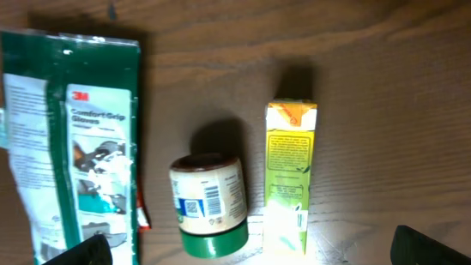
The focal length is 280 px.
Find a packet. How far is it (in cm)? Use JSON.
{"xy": [70, 72], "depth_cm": 25.7}
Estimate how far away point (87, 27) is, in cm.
28.5
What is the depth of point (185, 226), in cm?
24.7
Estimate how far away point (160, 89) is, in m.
0.287
